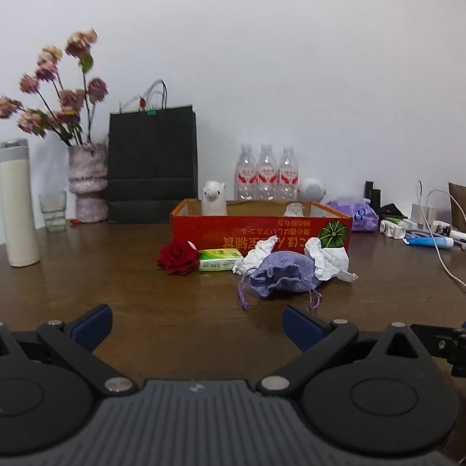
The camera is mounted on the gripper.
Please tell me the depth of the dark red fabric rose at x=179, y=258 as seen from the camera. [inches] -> 14.6 in
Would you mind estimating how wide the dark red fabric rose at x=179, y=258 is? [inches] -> 2.3 in
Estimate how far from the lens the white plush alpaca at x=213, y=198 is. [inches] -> 20.7 in
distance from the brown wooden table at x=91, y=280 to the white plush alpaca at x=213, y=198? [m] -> 0.285 m
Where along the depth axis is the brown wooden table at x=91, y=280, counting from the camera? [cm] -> 35.7 cm
